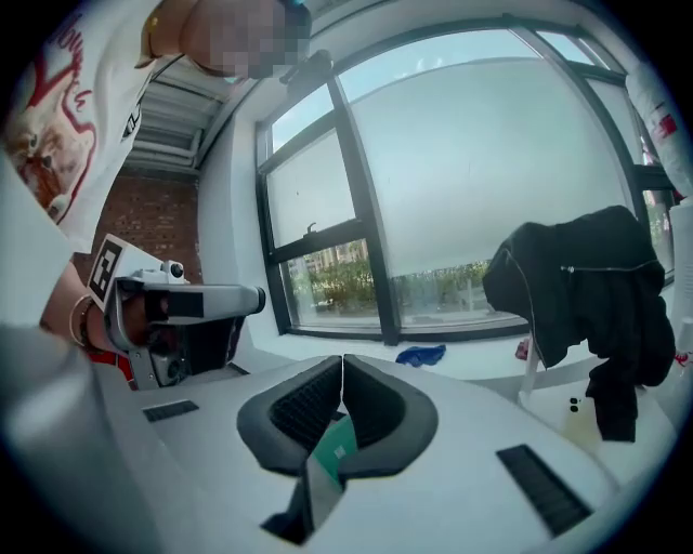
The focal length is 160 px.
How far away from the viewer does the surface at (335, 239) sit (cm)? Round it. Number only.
99
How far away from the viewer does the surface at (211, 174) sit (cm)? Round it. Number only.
135
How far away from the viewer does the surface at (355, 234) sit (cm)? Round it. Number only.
92
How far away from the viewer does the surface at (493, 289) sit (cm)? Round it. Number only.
38
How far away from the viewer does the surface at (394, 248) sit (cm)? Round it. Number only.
87
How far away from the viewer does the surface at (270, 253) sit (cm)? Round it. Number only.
129
